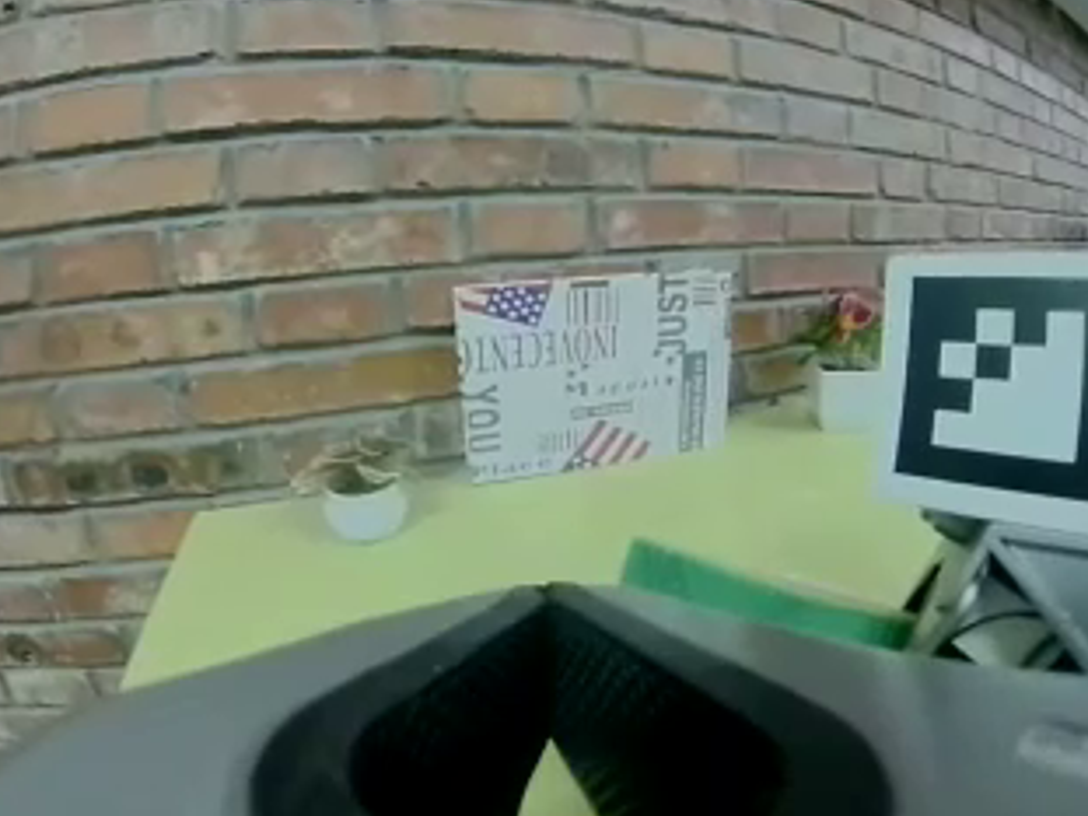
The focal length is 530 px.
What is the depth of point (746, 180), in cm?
53.3
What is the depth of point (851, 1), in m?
0.548
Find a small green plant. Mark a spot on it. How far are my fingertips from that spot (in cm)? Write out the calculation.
Where the fingertips would meet: pixel (566, 577), depth ≈ 11.0 cm
Small green plant: pixel (362, 464), depth ≈ 34.5 cm
Ahead = object depth − fingertip depth = 34.5 − 11.0 = 23.5 cm
Right of the fingertips ≈ -12.3 cm
Down from the fingertips ≈ 3.5 cm
Total distance = √(ahead² + right² + down²) = √(23.5² + (-12.3)² + 3.5²) = 26.8 cm
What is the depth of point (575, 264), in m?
0.484
